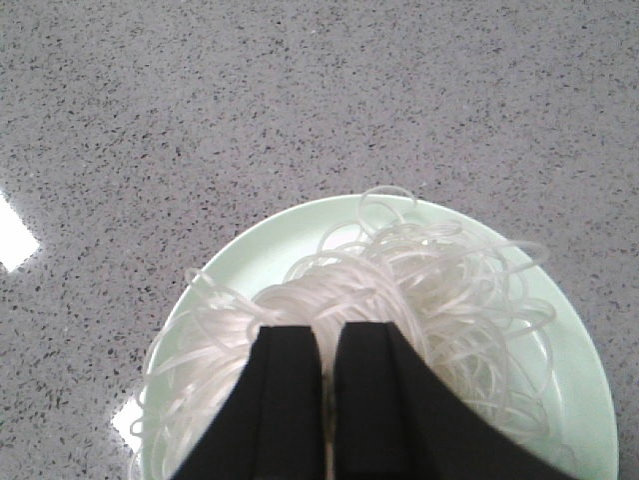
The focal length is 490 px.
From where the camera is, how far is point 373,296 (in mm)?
161

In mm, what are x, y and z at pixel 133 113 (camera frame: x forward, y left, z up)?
(295, 109, 68)

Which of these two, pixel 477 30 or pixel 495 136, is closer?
pixel 495 136

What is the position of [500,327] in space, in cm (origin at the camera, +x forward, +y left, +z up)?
(21.4, -8.0, -4.3)

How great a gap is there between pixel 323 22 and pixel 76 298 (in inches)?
8.72

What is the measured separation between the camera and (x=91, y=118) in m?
0.296

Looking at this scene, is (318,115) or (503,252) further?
(318,115)

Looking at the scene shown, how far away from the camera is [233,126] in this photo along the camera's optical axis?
28.7 centimetres

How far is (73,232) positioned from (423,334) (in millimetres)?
194

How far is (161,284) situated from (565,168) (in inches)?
8.56

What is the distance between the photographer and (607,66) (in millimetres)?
290

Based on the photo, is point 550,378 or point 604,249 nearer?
point 550,378

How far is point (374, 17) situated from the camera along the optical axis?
12.58 inches

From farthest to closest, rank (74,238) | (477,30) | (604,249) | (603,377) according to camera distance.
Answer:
(477,30)
(74,238)
(604,249)
(603,377)

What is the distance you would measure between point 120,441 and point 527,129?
0.839ft

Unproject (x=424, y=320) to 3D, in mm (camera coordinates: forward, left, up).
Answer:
(169, -37, -31)

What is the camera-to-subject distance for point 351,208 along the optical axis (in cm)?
24.0

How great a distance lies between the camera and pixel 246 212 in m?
0.261

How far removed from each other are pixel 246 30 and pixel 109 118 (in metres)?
0.103

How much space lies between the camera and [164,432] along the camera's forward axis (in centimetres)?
20.6

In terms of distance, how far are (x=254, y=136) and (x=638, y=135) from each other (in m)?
0.210

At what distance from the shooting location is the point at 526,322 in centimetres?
21.7

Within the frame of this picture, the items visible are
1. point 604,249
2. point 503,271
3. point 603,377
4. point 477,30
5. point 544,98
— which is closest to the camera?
point 603,377
